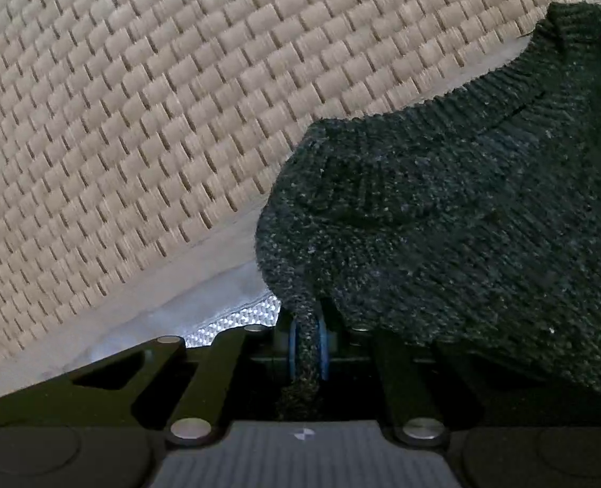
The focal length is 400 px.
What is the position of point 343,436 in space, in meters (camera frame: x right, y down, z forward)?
(0.007, 0.034, 0.062)

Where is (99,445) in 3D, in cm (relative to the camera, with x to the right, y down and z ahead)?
(-3.4, 3.5, 5.4)

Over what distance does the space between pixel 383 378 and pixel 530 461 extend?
0.039 metres

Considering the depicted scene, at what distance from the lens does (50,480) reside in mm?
43

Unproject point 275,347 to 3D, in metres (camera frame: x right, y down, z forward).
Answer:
(-0.007, 0.029, 0.106)

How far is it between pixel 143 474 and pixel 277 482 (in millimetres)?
21

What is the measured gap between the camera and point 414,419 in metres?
0.065

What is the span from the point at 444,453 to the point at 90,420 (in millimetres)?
63

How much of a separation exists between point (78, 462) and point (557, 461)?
0.076 metres

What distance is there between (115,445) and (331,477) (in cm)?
3.6

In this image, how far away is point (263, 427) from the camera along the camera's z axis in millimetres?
65

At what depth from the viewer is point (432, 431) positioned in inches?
2.41

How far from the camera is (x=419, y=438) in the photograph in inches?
2.34

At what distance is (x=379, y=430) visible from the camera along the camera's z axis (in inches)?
2.50

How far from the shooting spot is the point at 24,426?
0.176ft

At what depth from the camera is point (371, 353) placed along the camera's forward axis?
0.099 meters

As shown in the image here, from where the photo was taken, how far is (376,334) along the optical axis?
0.106 m
